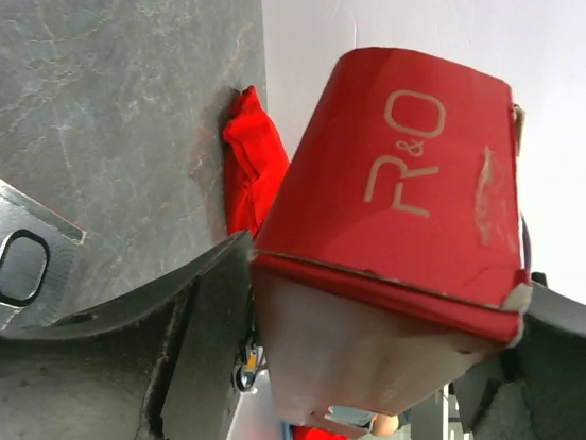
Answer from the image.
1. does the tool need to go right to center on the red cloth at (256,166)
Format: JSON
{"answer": false}
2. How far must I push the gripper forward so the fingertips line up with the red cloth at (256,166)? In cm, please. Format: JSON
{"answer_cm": 26.0}
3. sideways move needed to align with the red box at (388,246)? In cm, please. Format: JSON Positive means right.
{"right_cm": 0.9}
